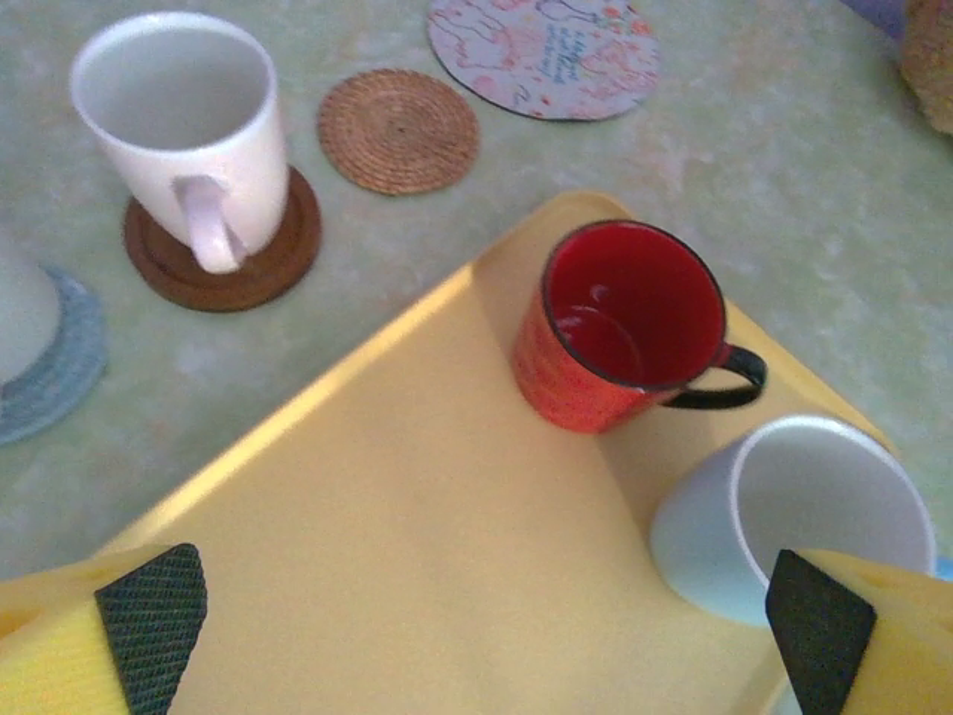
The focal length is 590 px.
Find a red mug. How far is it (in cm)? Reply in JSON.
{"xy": [623, 326], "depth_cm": 34.6}
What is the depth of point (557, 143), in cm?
41.4
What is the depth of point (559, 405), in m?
0.30
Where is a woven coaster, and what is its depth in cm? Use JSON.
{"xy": [398, 133], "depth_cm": 38.9}
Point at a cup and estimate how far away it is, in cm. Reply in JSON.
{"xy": [173, 90], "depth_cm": 28.1}
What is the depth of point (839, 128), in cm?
46.7
